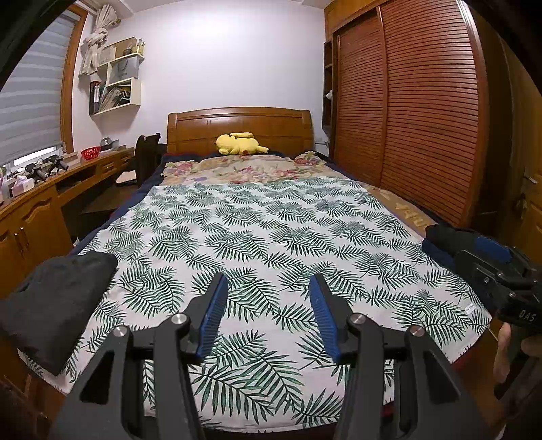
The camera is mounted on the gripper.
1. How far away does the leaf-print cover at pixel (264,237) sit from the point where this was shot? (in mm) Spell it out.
six hundred fifty-three millimetres
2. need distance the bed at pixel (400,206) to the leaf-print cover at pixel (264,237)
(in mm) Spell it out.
six hundred ten millimetres
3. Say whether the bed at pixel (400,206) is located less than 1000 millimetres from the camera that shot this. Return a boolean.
true
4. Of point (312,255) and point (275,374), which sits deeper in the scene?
point (312,255)
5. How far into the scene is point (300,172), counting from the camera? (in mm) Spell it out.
one thousand four hundred twenty-nine millimetres
